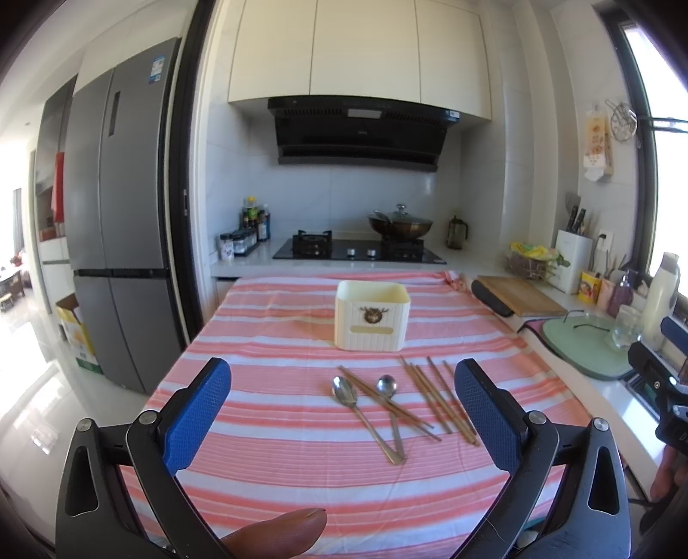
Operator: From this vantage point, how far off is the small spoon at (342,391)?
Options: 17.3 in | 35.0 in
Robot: 17.3 in
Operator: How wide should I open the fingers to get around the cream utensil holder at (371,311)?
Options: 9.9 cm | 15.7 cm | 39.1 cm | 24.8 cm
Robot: 15.7 cm
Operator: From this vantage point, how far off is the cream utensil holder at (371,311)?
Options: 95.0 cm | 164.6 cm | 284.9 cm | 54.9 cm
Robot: 54.9 cm
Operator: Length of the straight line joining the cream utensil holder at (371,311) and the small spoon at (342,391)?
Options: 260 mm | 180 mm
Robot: 180 mm
